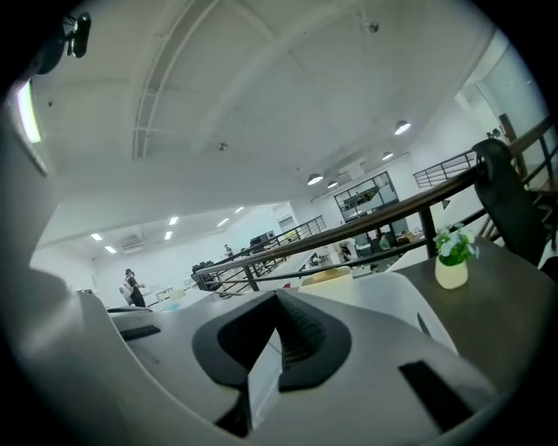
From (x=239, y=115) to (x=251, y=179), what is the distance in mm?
1863

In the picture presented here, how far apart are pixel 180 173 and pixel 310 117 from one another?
3396mm

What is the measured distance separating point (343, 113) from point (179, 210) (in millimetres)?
4790

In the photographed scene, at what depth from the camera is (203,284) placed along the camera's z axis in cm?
213.3

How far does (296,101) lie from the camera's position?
7.648 feet

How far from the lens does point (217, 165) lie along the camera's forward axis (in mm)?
2993

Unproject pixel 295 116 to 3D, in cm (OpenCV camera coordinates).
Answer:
(41.5, -256.3, 273.8)

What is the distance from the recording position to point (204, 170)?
2.721 meters

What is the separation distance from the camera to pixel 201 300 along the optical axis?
1.293 metres

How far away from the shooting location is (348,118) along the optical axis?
3.085 metres

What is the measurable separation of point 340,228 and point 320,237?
12.4 centimetres

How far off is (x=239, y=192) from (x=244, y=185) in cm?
32.4

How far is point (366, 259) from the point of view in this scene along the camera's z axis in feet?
2.137

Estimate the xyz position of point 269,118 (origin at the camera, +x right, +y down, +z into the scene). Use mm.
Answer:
(-192, -2345, 2603)

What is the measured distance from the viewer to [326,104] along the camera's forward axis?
2.561 metres

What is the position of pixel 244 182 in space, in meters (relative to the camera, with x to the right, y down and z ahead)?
(-0.964, -1.091, 3.644)

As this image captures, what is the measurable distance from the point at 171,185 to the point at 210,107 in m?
1.640

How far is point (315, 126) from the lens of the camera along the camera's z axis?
3.249 metres
